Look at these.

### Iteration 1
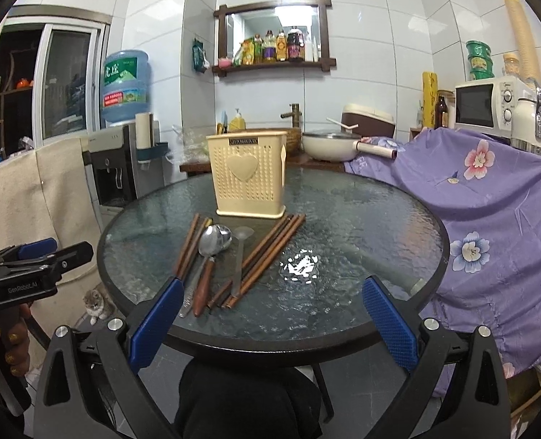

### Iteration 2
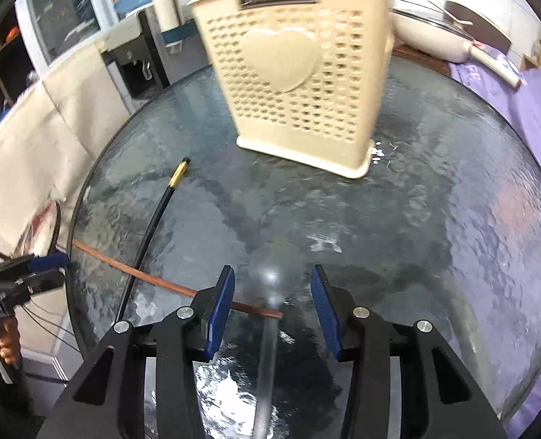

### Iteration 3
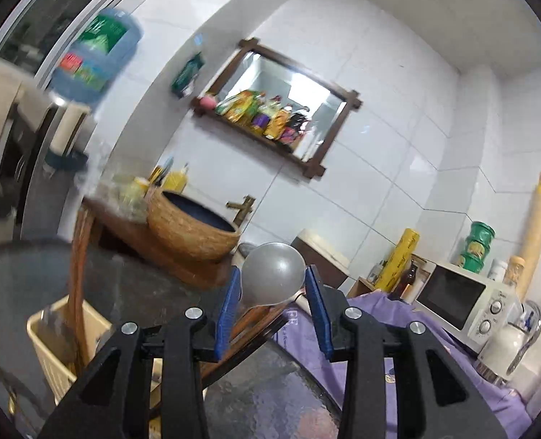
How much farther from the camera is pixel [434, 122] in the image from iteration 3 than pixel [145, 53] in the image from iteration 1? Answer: 337mm
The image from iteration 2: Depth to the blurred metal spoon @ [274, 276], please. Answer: ~146mm
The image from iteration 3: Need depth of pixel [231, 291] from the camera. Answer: ~95mm
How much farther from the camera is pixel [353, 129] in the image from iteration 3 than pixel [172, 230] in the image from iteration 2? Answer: 920mm
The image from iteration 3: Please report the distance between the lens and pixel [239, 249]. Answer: ~765mm
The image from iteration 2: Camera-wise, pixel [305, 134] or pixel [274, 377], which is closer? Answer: pixel [274, 377]
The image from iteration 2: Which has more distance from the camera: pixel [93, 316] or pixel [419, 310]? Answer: pixel [93, 316]
